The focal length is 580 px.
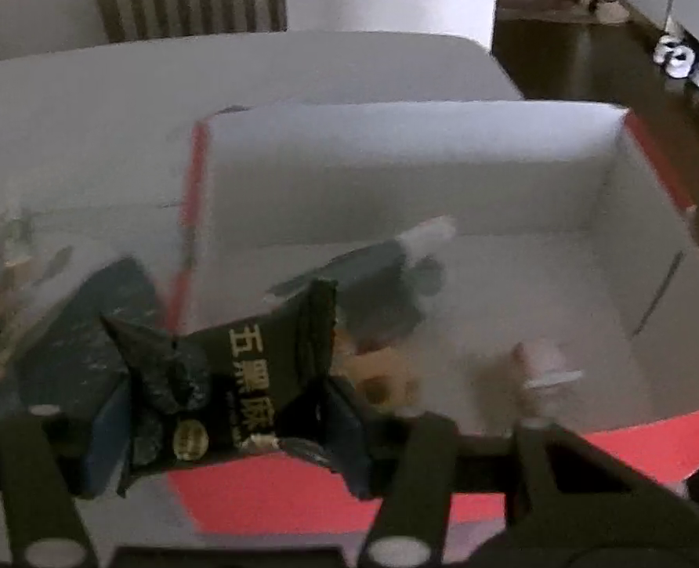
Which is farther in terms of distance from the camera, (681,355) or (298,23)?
(298,23)

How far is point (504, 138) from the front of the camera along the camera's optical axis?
35.6cm

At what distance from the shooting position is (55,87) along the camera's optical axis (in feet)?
1.833

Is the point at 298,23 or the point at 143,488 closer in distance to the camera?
the point at 143,488

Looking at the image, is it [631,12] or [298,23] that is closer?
[298,23]

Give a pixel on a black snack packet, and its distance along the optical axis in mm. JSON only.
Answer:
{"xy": [234, 381], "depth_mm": 133}

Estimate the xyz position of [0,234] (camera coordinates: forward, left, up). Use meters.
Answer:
(0.408, 0.278, 0.038)

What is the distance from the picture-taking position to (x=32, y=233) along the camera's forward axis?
41.2 centimetres

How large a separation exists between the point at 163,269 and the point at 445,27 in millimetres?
1199

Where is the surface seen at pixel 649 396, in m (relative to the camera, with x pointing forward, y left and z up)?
(0.332, -0.193, -0.071)

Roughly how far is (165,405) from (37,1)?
1410mm

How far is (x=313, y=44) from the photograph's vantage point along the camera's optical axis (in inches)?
23.93

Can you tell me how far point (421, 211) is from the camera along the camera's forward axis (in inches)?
15.53

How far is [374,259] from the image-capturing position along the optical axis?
1.004ft

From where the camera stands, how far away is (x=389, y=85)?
0.553 meters

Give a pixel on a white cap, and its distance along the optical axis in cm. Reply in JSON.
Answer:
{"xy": [432, 233], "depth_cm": 31.5}

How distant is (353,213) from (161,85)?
29.8 centimetres

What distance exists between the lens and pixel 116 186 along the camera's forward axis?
450 millimetres

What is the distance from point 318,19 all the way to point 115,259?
1.088 metres
